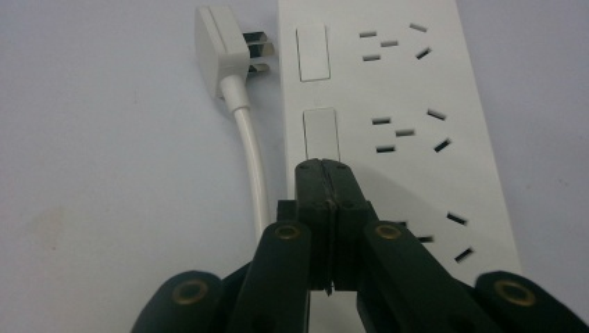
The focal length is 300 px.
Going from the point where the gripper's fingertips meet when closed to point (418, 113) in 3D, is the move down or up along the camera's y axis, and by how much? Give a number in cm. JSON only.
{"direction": "up", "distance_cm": 2.9}

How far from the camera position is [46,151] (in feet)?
0.57

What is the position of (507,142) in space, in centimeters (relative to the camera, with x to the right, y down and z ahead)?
(10.4, -1.2, 14.6)

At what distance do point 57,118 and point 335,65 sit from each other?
0.17 m

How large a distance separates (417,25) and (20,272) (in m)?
0.23

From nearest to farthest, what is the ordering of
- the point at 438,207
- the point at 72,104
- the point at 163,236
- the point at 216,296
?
the point at 216,296 → the point at 438,207 → the point at 163,236 → the point at 72,104

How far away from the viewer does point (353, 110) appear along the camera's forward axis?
0.13m

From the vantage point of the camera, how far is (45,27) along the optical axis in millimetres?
195

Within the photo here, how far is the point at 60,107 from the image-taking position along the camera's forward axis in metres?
0.18

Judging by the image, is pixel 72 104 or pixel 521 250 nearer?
pixel 521 250

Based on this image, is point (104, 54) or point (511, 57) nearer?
point (511, 57)

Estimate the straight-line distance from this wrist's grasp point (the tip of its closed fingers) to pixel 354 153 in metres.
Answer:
0.03

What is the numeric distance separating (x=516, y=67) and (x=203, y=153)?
0.17 meters

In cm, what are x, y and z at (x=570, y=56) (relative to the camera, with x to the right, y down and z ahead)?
(14.1, -5.6, 15.3)

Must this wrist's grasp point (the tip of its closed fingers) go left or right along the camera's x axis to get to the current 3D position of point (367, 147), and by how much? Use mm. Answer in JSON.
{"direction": "right", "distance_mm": 22}

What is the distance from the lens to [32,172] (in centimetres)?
17.1

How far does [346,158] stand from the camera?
127mm

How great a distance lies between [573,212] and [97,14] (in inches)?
11.23

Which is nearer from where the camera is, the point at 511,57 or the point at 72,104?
the point at 511,57

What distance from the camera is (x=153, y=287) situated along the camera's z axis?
14.8cm

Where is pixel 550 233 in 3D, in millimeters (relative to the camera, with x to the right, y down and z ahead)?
(115, 31, 135)

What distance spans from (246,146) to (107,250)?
0.303 ft

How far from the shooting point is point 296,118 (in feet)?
0.44

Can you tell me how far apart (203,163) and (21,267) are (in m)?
0.11

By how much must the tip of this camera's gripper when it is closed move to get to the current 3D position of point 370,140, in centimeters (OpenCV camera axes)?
(2.3, -1.7, 1.6)

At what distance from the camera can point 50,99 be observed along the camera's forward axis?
7.14 inches

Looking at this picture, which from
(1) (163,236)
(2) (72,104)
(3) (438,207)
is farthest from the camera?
(2) (72,104)
